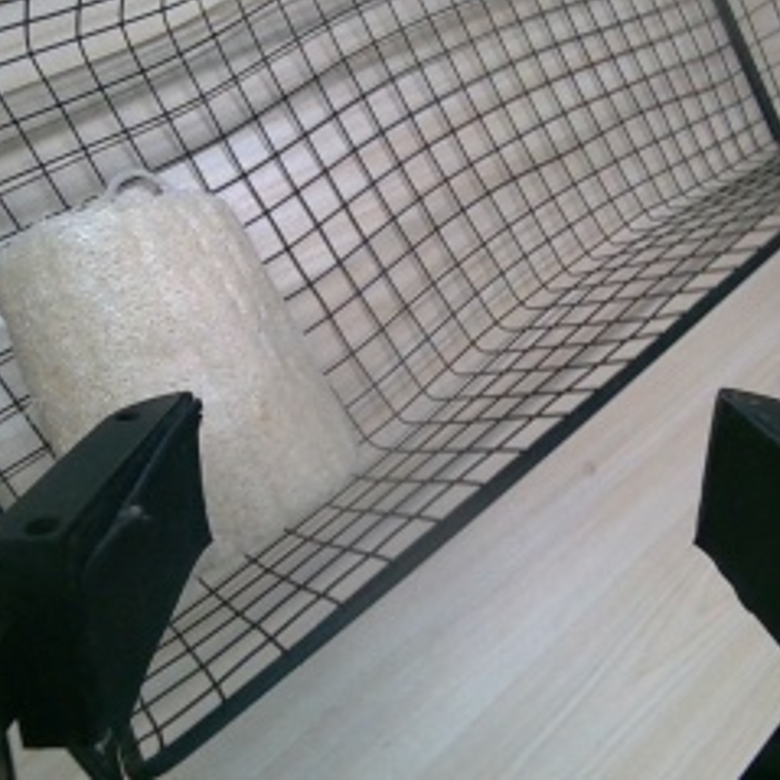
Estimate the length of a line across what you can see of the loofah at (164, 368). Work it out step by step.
True span ≈ 7.7 cm
Edge pixels: (75, 212), (266, 546)
Span in the image = sqrt((266 - 75)^2 + (546 - 212)^2) = 385 px
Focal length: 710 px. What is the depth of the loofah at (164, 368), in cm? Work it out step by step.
Distance = focal length * true span / span in the image = 710 * 7.7 / 385 = 14.2 cm
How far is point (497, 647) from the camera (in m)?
0.246
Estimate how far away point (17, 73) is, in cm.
18.9
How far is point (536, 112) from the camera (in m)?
0.270
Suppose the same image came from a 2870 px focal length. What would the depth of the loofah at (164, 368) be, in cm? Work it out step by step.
Distance = focal length * true span / span in the image = 2870 * 7.7 / 385 = 57.4 cm
